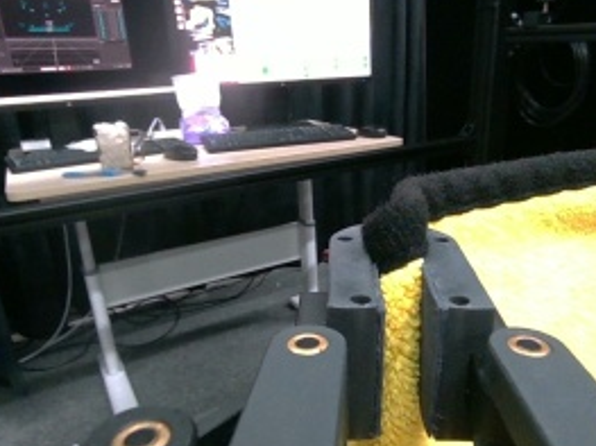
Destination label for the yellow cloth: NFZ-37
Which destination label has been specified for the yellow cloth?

NFZ-37

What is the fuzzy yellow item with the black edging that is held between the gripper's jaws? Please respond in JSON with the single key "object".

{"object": "towel"}

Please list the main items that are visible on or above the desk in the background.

Monitors, keyboards, a mouse, a clear container, a white and purple package

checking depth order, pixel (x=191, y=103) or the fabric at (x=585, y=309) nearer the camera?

fabric at (x=585, y=309)

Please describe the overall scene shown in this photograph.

A black two-jawed gripper is holding the edge of a yellow cloth with black trim in the foreground. Behind it stands a desk with a light wooden top and pale metal legs, carrying keyboards and other small items beneath illuminated screens. Dark curtains hang in the background, and cables lie on the grey floor.

